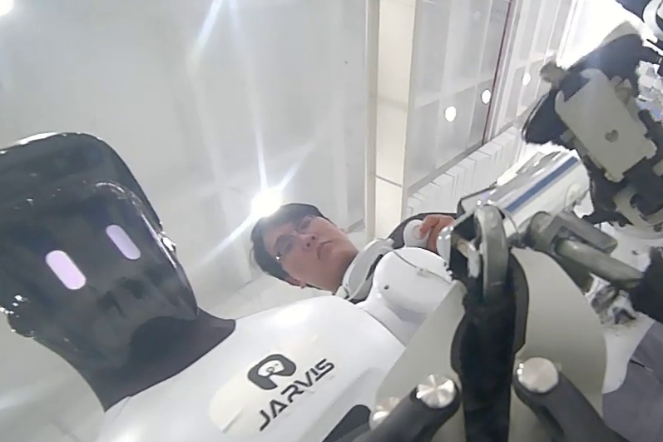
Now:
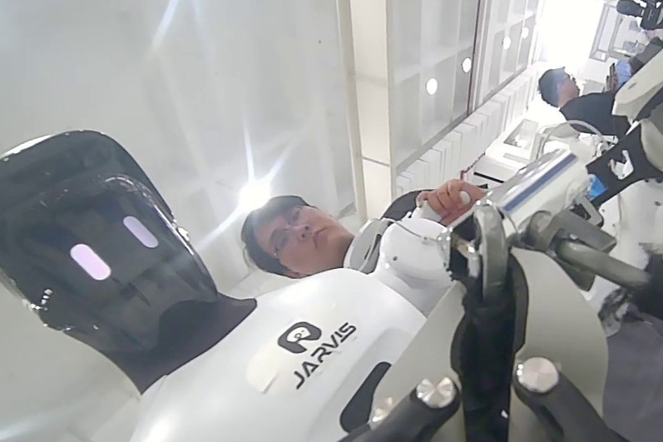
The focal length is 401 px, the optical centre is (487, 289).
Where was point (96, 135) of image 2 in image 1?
[91, 139]
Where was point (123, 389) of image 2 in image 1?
hidden
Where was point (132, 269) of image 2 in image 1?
[111, 279]
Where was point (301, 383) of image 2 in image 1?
[266, 424]
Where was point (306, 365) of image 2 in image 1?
[274, 403]
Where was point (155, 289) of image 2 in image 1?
[132, 301]
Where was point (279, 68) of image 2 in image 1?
[304, 85]
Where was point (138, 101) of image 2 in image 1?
[162, 104]
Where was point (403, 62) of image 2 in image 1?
[425, 88]
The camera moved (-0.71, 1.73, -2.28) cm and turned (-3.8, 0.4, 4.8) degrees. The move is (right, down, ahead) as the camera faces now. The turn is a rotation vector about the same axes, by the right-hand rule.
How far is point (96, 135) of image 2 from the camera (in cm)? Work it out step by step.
Same point in image 1: (91, 139)
Lens distortion: too large to triangulate
Depth ~ 36.2 cm
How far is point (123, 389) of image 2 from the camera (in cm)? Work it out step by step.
Same point in image 1: hidden, so can't triangulate
Depth ~ 342.9 cm
